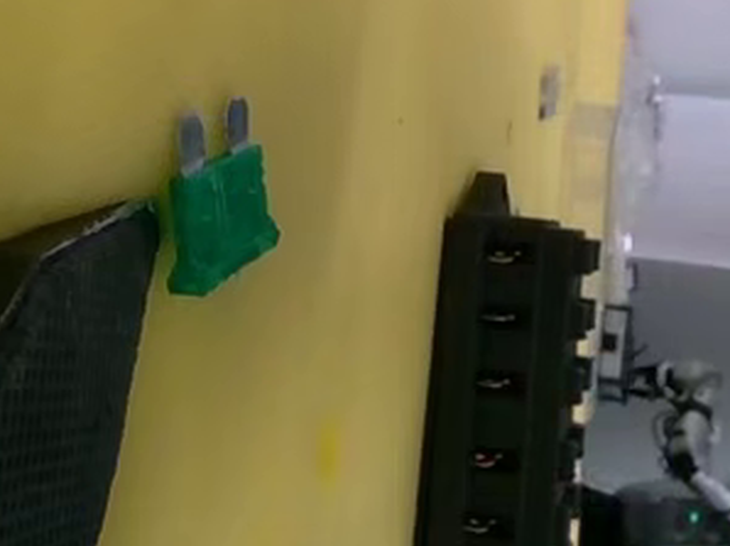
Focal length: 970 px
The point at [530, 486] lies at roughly 0.255 meters from the camera.
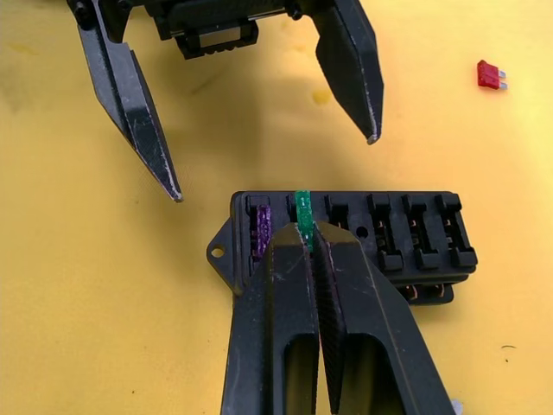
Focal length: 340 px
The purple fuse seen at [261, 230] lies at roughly 0.125 meters from the camera.
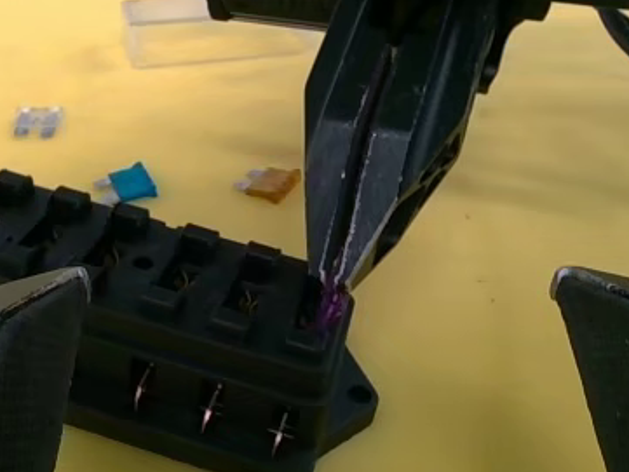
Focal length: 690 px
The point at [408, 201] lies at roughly 0.134 meters from the camera.
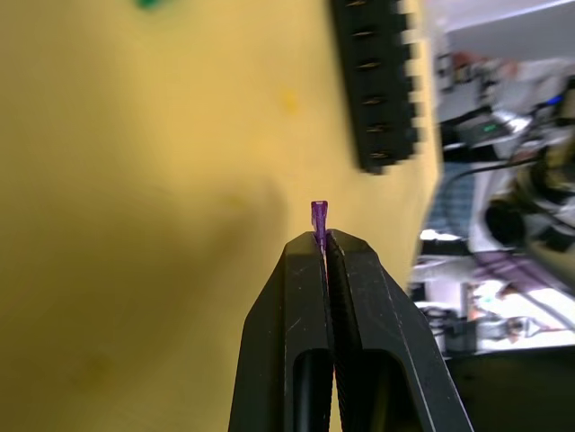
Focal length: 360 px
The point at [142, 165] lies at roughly 0.071 meters from the camera.
